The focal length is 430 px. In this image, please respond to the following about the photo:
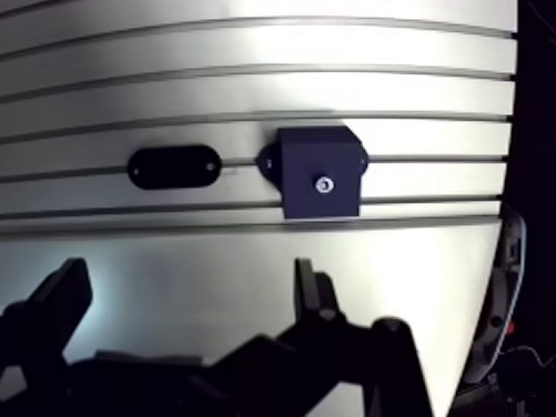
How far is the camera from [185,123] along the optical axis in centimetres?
44.1

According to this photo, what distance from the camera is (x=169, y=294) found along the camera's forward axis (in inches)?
20.17

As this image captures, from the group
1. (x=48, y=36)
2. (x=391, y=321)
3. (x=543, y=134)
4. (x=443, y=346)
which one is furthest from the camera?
(x=543, y=134)

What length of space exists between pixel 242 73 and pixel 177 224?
187 millimetres

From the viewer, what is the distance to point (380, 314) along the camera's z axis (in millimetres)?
530

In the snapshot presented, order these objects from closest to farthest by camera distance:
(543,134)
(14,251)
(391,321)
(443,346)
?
1. (391,321)
2. (14,251)
3. (443,346)
4. (543,134)

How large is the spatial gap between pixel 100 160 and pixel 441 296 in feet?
1.495

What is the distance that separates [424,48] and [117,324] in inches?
20.02

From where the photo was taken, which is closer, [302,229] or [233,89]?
[233,89]

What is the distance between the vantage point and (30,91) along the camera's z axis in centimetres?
41.8

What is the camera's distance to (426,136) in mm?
452

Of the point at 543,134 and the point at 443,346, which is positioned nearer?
the point at 443,346

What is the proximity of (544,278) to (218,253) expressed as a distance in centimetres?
173.9

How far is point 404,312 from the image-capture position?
1.745ft

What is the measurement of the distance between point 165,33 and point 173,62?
32 mm

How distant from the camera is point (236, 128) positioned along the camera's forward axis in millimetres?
443

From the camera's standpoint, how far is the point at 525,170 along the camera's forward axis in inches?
56.42

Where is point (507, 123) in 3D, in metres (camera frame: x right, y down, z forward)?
(0.275, -0.103, 0.448)

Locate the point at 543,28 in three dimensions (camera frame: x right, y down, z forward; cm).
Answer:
(96.2, -65.7, 121.9)

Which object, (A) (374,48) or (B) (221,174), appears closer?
(A) (374,48)

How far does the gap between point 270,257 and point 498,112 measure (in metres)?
0.323

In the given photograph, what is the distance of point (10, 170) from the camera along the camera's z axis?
0.448 m

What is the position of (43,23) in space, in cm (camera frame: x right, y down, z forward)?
(-25.5, -20.6, 38.4)
